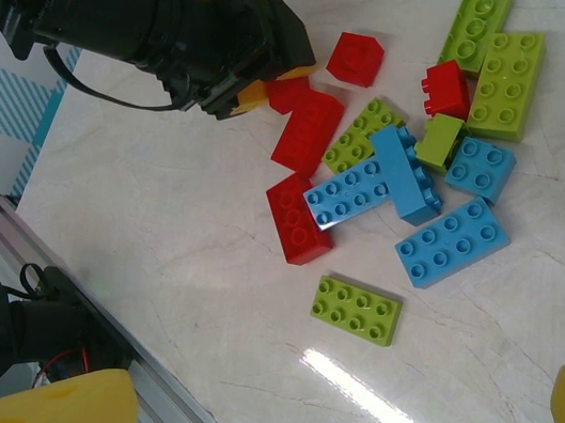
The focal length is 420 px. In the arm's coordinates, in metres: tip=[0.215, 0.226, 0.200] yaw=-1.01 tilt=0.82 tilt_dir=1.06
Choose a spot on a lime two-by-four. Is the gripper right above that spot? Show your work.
Lime two-by-four: pixel (357, 310)
Going straight down, the gripper lands at: (486, 352)
Offset right in the image ≈ -0.083 m
Offset up in the image ≈ 0.027 m
Image right, in the arm's axes = (cos(yaw), sin(yaw)) = (cos(-1.01), sin(-1.01)) = (0.532, -0.847)
Image up, in the arm's axes = (-sin(yaw), cos(yaw)) = (0.847, 0.532)
Move = offset right × image right + offset up × image up = -0.083 × (0.532, -0.847) + 0.027 × (0.847, 0.532) = (-0.021, 0.085) m
Target = tip + move = (0.215, 0.226) + (-0.021, 0.085) = (0.194, 0.311) m
Distance to move = √((-0.021)² + 0.085²) = 0.088 m
Lined up (within 0.02 m)? 0.088 ≥ 0.02, so no
